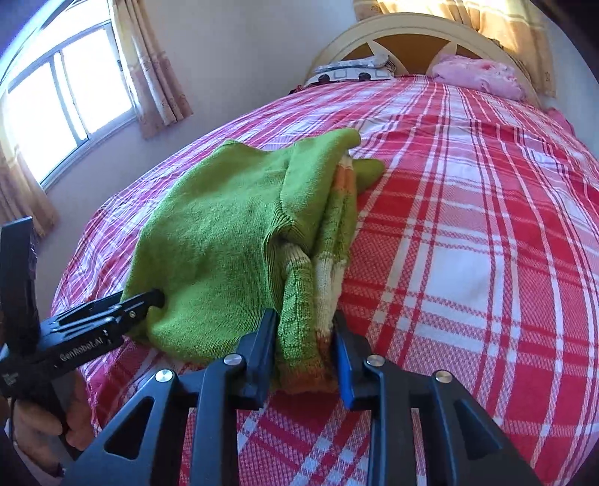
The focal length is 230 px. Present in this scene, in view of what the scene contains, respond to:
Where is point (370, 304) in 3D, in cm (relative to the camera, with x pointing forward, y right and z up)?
(12.2, 3.8, -2.7)

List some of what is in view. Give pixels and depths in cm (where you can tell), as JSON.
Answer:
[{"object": "sweater", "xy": [217, 243], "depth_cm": 14.6}, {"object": "patterned pillow", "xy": [352, 72], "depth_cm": 109.4}, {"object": "pink cloth", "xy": [483, 77]}]

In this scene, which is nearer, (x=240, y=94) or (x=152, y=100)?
(x=152, y=100)

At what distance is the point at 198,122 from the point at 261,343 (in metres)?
1.853

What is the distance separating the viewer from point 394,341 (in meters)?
0.105

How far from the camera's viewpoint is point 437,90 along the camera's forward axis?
0.611 meters

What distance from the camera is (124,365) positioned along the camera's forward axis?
0.144 metres

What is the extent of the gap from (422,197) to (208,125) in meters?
1.821

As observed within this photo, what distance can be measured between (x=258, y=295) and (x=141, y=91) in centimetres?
171.7

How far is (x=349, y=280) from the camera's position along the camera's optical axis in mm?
138

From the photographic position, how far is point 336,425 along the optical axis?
0.089 meters

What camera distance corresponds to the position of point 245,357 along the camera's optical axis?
0.258 ft

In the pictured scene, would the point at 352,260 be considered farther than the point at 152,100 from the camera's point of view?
No

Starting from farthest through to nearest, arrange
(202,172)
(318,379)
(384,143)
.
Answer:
(384,143), (202,172), (318,379)

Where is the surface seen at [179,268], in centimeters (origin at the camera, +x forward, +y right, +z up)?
(15.5, -9.3, -0.9)

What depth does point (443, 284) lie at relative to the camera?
0.377ft

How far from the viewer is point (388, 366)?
0.232 feet
